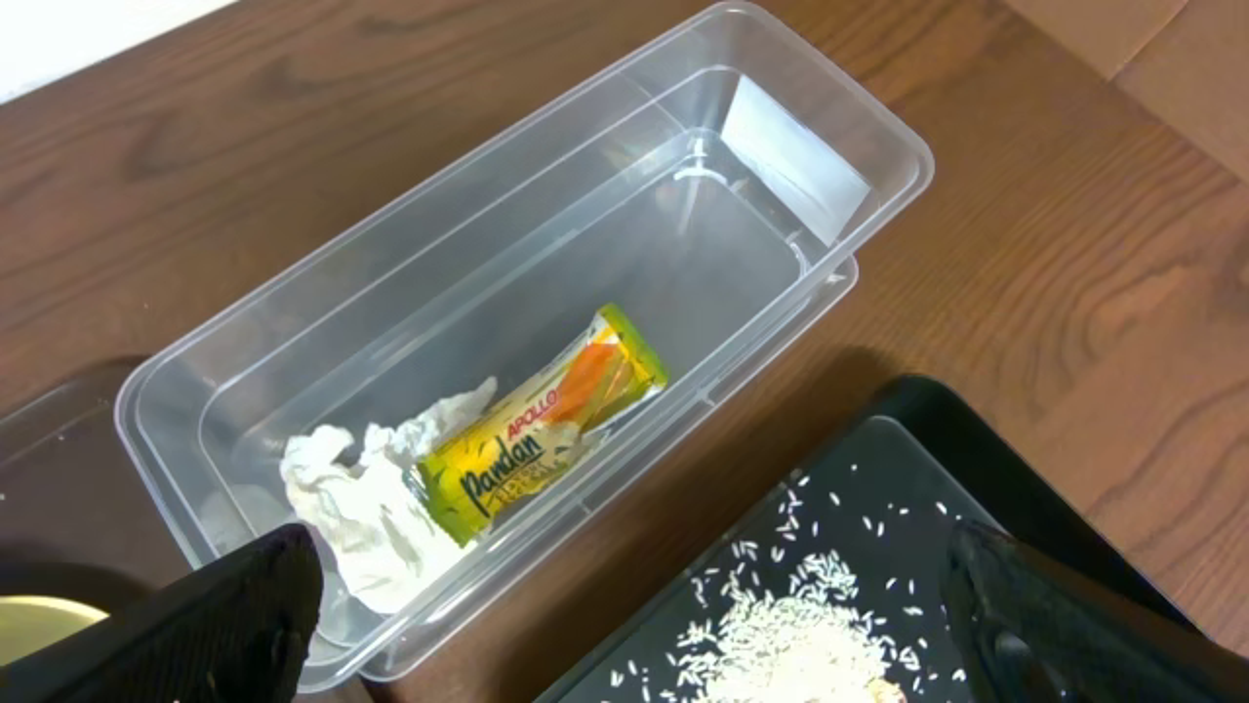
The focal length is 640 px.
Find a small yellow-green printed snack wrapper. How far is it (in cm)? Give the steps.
Position in the image: (522, 446)
Edges: (432, 517), (643, 340)
Size in pixels = √((643 - 432)² + (517 - 340)²) = 275 px
True size ≈ 13.3 cm
Distance = focal length × true size / size in pixels = 640 × 13.3 / 275 = 31.0 cm
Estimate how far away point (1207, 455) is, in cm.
34.1
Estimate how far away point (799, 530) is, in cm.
30.8
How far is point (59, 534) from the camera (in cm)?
29.4
